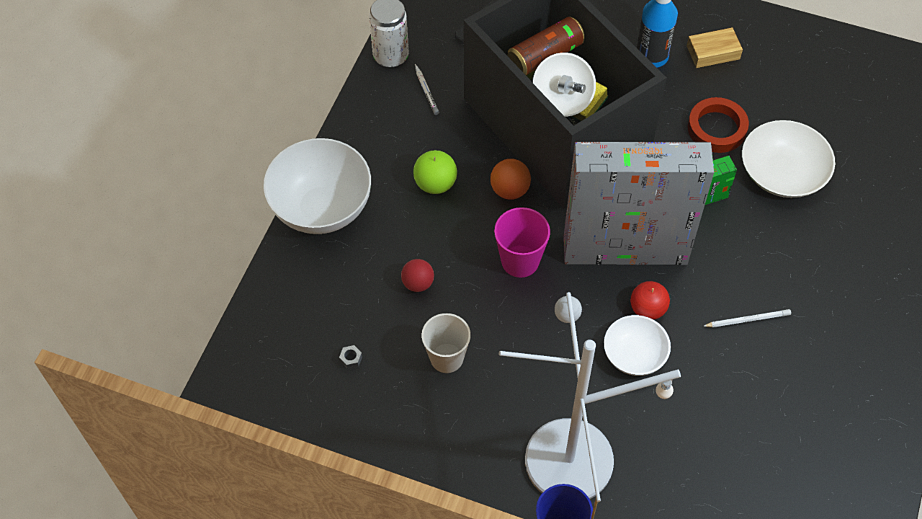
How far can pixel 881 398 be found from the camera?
2.088 metres

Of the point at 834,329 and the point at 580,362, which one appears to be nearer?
the point at 580,362

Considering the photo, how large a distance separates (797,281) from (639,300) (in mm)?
290

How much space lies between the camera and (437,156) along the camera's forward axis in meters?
2.248

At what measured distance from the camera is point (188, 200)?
10.373ft

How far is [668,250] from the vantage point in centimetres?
217.5

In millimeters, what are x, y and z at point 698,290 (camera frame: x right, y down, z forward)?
(403, 52, 2191)

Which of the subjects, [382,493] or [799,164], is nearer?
[382,493]

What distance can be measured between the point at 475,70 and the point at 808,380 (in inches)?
30.72

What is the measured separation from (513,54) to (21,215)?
1.514 metres

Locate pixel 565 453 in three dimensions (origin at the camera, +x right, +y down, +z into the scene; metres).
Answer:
(0.163, 0.301, 2.002)

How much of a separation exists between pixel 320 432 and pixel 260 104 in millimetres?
1445

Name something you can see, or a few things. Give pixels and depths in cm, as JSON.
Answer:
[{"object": "box", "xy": [636, 202], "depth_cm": 204.8}]

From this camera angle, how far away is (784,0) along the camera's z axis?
11.409 ft

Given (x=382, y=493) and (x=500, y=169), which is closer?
(x=382, y=493)

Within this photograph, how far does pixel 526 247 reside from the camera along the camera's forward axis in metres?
2.231

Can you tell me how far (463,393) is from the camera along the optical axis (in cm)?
209.6

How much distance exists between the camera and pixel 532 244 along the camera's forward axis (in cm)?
221.7
